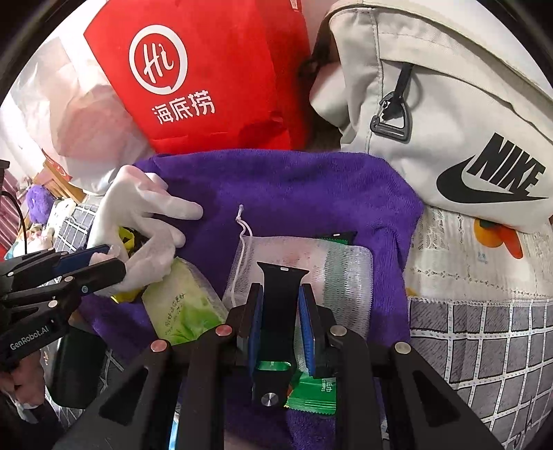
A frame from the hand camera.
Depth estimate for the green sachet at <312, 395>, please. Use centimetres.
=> Somewhere near 9.8 cm.
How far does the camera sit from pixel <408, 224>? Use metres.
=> It's 0.127 m away.
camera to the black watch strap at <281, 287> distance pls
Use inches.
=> Depth: 5.1 in.
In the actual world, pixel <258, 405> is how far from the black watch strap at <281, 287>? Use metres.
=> 0.081 m
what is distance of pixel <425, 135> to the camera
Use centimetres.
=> Close to 11.8 cm.
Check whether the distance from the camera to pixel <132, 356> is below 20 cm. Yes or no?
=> Yes
